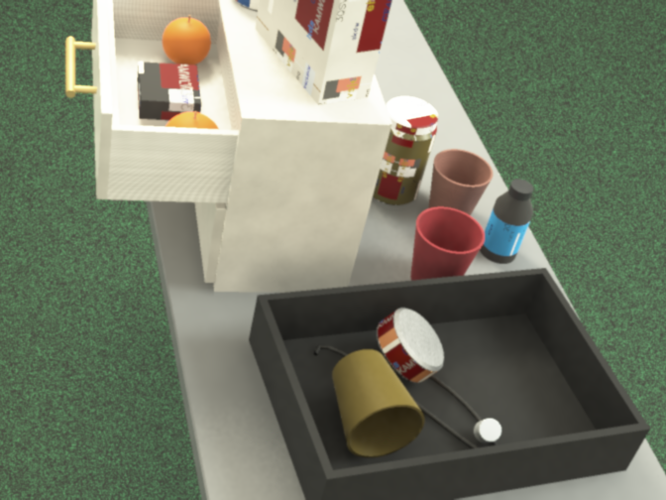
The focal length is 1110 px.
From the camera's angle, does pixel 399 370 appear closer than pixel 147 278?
Yes

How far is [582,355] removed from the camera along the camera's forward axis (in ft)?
4.336

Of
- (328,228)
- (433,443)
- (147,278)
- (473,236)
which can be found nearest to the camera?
(433,443)

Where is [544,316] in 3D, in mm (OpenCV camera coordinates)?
(265, 84, 1394)

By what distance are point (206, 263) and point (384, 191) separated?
0.310 metres

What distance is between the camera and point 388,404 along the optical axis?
1158 mm

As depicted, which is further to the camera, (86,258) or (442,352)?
(86,258)

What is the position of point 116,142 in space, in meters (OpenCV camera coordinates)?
(-0.236, -0.117, 1.199)

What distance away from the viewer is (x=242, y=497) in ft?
3.758

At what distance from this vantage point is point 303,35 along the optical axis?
123.5cm

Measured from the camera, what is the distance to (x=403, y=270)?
57.50 inches

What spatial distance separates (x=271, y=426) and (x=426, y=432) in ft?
0.583

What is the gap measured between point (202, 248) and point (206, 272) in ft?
0.159

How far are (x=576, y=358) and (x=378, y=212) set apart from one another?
0.358 m

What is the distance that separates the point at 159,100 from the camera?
1.358 m

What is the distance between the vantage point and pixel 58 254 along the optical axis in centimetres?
255.4

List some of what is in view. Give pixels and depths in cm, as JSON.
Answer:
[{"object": "box", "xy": [166, 90], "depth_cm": 137.7}, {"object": "can", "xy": [409, 345], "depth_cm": 125.7}, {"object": "cup", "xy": [460, 173], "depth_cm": 156.6}]

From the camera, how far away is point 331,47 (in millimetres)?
1190
